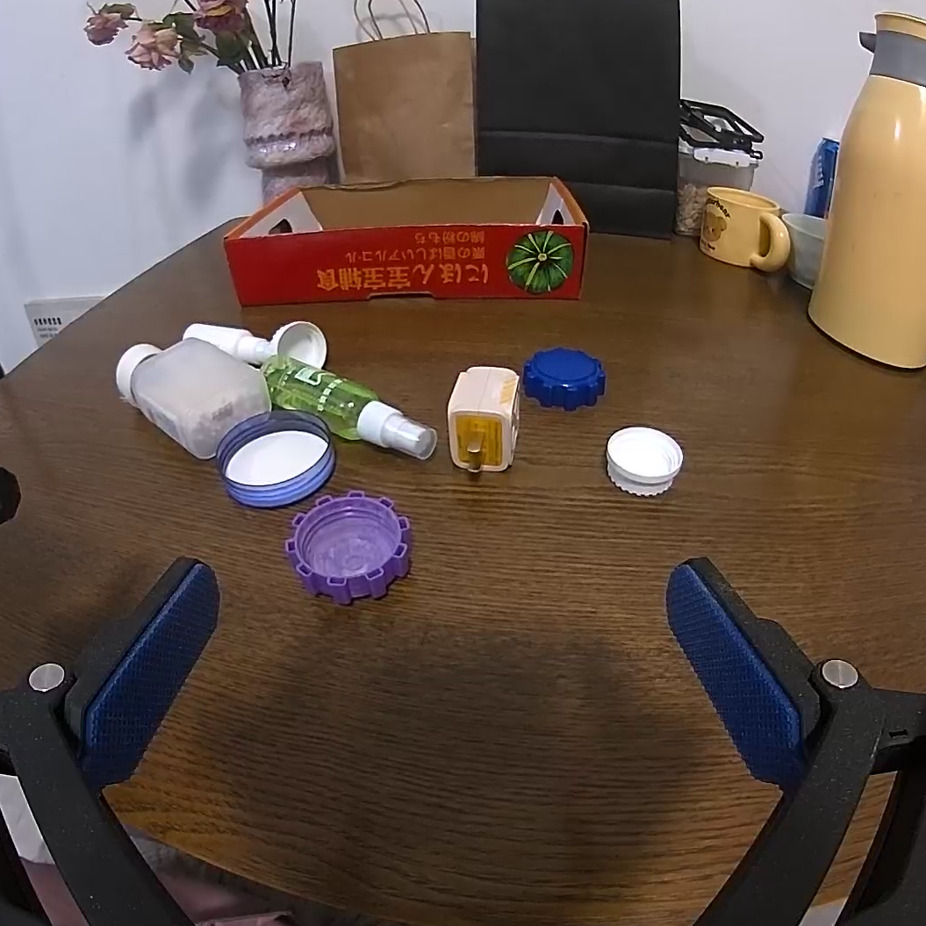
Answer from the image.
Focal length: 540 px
[request] Quick one: is the wide blue lid at (562, 378) under 40 millimeters wide?
Options: No | Yes
[reply] No
[request] How far from the red cardboard box at (425, 235) is the mug at (742, 227)?
Options: 252 millimeters | 363 millimeters
[reply] 363 millimeters
[request] Give me the range from the camera to the red cardboard box at (425, 235).
Options: 433 millimeters | 230 millimeters
[reply] 433 millimeters
